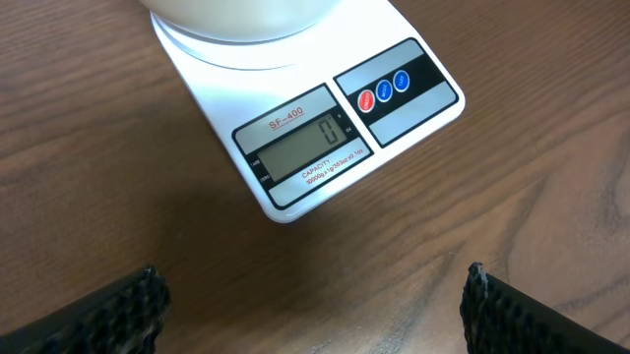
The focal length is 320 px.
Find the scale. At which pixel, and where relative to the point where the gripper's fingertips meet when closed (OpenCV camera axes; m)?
[294,80], offset (-0.013, -0.095, 0.105)

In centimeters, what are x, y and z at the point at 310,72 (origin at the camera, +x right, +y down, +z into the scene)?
(-0.5, -6.7, 20.3)

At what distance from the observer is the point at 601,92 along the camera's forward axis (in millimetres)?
236

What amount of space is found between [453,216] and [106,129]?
9.01 inches

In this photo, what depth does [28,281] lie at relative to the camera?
6.83 inches

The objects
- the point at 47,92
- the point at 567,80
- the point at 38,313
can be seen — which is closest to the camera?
the point at 38,313

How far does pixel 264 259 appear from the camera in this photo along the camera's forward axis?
0.18 metres

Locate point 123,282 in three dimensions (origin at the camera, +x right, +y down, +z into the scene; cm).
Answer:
(-5.0, 2.7, 8.1)

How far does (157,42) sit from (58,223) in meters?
0.14

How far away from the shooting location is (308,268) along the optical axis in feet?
0.60

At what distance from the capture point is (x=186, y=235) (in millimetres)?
186

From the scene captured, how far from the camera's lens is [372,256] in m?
0.19

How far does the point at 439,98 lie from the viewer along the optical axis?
208mm

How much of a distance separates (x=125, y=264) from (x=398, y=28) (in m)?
0.23

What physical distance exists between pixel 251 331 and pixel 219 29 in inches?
6.26

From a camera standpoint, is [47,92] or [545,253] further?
[47,92]

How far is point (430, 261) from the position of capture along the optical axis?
188 millimetres

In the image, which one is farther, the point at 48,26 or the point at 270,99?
the point at 48,26
